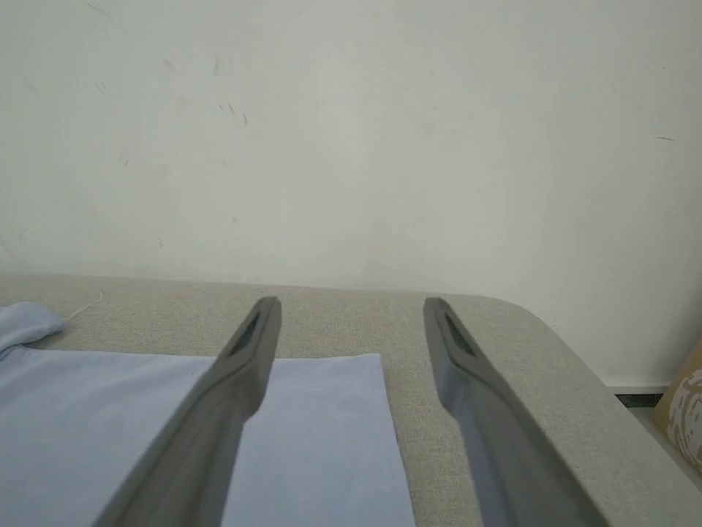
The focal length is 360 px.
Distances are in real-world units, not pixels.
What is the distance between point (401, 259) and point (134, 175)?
437 millimetres

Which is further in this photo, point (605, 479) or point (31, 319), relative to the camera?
point (31, 319)

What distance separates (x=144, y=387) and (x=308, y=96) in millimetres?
424

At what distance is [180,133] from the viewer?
1.759 ft

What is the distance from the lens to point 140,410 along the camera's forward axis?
259 mm

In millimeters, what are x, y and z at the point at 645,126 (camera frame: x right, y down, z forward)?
(452, -211, 548)

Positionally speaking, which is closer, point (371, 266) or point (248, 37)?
point (248, 37)

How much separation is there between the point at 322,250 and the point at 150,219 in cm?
27.7

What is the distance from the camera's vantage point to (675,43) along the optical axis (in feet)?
1.663

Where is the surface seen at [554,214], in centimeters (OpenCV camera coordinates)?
(34.0, -8.1, 59.9)

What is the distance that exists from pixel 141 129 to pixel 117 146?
0.153 feet

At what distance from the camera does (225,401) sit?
0.072m

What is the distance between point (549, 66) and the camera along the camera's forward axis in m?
0.517

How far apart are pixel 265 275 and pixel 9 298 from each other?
1.085 ft

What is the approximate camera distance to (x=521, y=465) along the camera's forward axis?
6.0cm

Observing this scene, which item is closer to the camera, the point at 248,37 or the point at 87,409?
the point at 87,409

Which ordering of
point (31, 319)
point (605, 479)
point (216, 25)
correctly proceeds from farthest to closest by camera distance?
point (216, 25), point (31, 319), point (605, 479)

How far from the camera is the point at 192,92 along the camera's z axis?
20.36 inches

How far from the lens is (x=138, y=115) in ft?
1.723

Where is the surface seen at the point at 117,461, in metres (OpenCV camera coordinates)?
(-0.150, 0.127, 0.220)

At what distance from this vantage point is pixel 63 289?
0.438m

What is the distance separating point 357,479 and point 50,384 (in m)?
0.253

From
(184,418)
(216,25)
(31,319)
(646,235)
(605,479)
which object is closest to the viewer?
(184,418)
